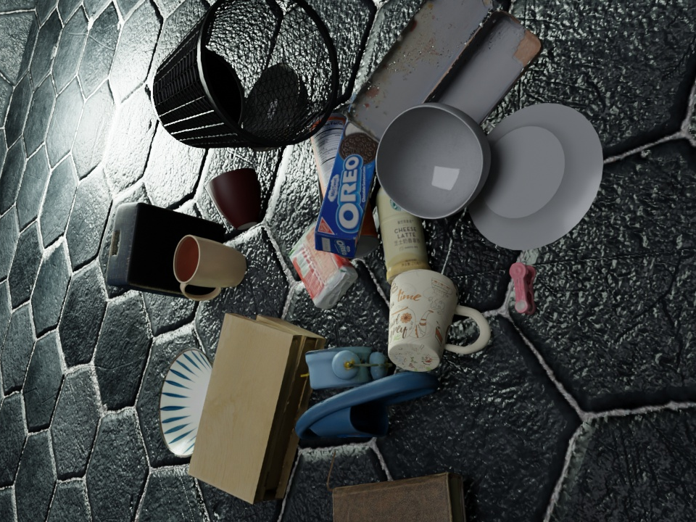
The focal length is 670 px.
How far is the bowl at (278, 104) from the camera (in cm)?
110.3
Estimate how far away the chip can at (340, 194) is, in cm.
95.5
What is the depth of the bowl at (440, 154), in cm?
79.2
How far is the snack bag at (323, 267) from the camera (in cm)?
97.8
